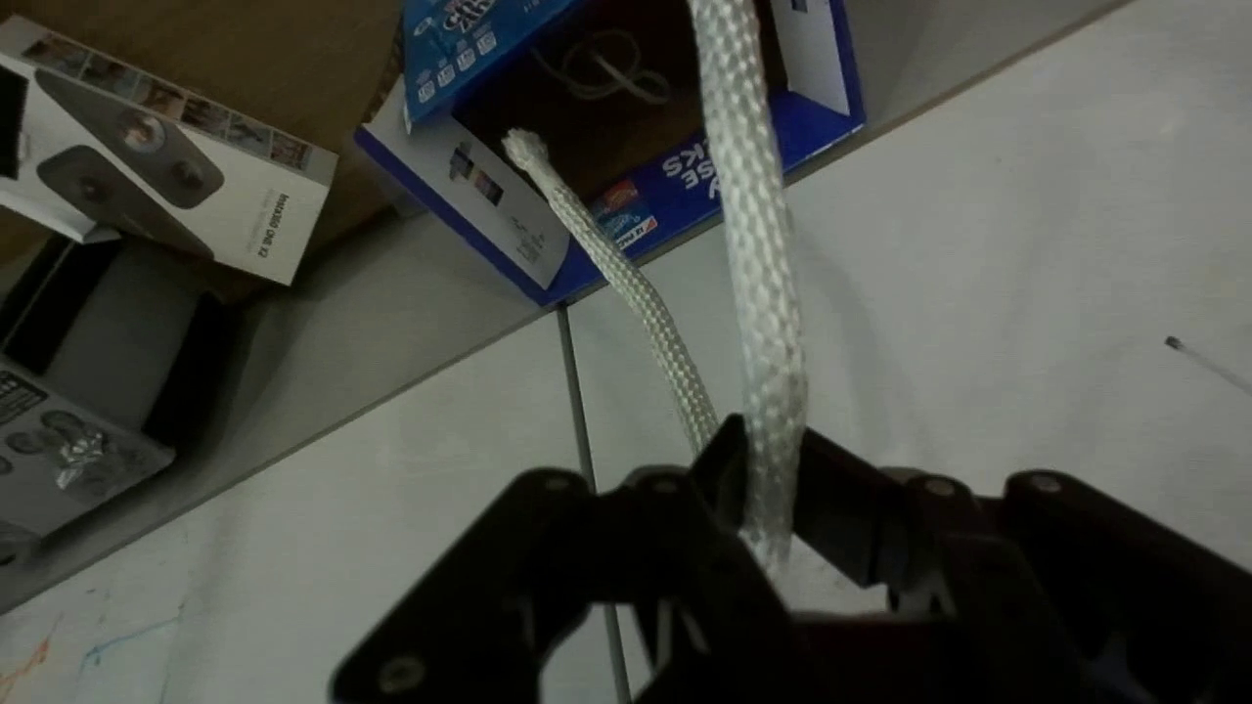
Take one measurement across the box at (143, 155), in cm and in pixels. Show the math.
Physical size ≈ 13.7 cm
Endpoints: (108, 238), (174, 86)
Apparent size = sqrt((174 - 108)^2 + (238 - 86)^2) = 166 px
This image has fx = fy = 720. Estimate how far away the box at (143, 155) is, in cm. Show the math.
Depth = focal length * physical size / apparent size = 720 * 13.7 / 166 = 59.4 cm
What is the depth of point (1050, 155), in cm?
36.7
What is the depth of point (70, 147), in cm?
53.1
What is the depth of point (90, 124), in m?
0.524
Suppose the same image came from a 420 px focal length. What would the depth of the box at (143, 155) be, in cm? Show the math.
Depth = focal length * physical size / apparent size = 420 * 13.7 / 166 = 34.7 cm
